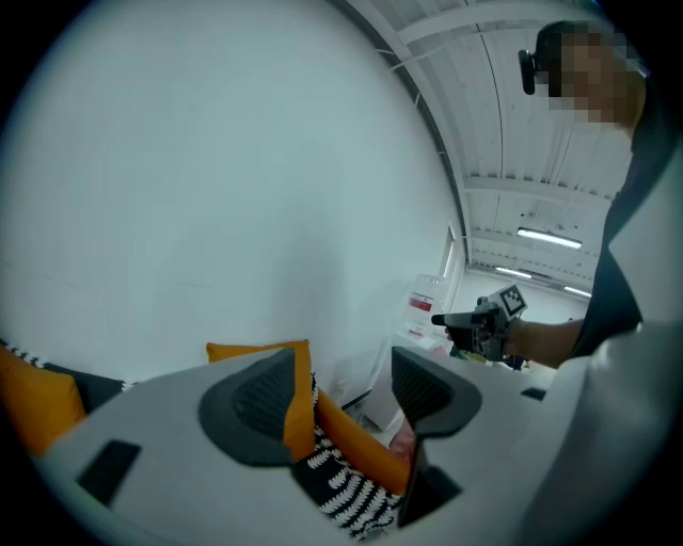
Operator: Please tell me the depth of the white wall at 213,193 as seen from the camera.
Robot: 347 millimeters
Operator: Calculate the distance from the white wall at 213,193 to the surface at 347,161.
Robot: 543 millimeters
Operator: From the camera, how far is the surface at 202,308?
Robot: 380 millimeters
